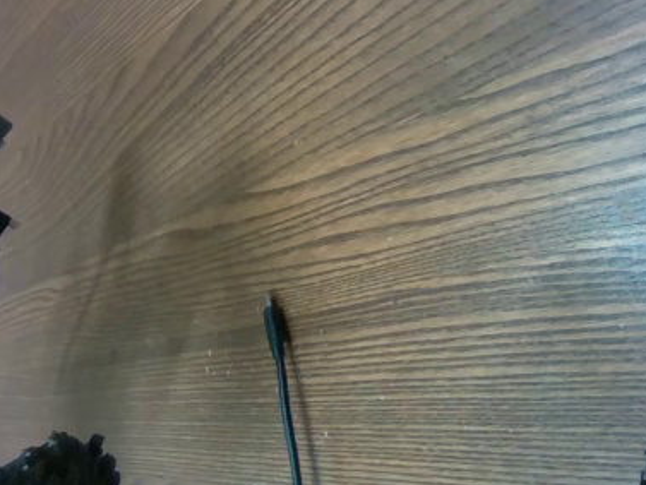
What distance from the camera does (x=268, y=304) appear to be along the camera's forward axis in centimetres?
29.9

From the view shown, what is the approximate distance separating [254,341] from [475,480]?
0.468 feet

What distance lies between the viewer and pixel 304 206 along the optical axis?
0.934 ft

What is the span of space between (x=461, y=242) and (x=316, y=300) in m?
0.087

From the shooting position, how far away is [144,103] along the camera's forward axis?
0.386 metres

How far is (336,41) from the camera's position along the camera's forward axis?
0.884 feet

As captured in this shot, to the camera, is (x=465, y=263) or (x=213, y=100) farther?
(x=213, y=100)

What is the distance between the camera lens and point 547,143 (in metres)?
0.200

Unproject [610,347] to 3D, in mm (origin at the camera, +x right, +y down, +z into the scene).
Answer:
(101, 37, 184)

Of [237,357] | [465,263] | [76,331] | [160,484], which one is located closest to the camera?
[465,263]

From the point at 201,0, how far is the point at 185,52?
0.102 feet

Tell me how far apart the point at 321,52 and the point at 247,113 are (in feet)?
0.195

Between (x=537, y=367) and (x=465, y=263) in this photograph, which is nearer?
(x=537, y=367)

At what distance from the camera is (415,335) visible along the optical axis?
0.239 m

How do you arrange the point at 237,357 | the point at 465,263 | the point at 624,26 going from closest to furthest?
the point at 624,26
the point at 465,263
the point at 237,357

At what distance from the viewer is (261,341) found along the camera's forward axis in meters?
0.309

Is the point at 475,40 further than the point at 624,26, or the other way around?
the point at 475,40

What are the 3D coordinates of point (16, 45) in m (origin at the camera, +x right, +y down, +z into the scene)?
(-0.273, -0.176, 0.531)

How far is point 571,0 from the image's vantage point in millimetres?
193

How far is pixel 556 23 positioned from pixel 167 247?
0.871 feet

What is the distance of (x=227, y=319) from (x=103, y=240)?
0.151 metres

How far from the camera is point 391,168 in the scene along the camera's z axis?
0.248m

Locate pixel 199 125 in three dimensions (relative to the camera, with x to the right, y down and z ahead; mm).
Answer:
(-73, -69, 344)
